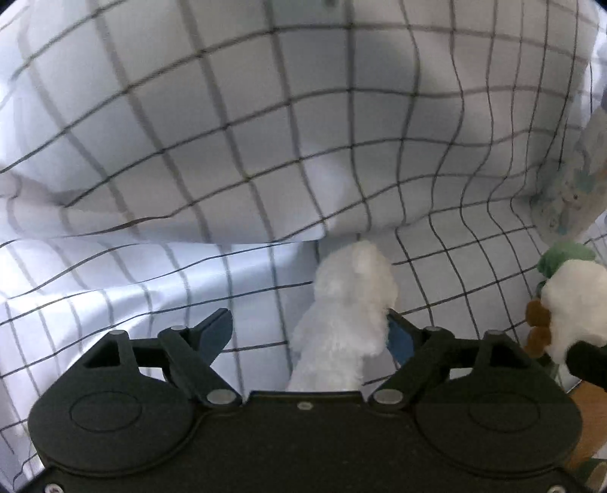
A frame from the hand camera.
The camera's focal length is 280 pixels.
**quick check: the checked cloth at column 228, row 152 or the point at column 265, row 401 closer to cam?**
The point at column 265, row 401

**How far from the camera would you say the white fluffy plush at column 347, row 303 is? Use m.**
0.128 m

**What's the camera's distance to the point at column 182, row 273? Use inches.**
8.1 in

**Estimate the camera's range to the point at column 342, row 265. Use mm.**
139 mm

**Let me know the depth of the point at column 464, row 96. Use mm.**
150 mm

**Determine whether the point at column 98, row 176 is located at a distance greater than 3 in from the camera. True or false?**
True

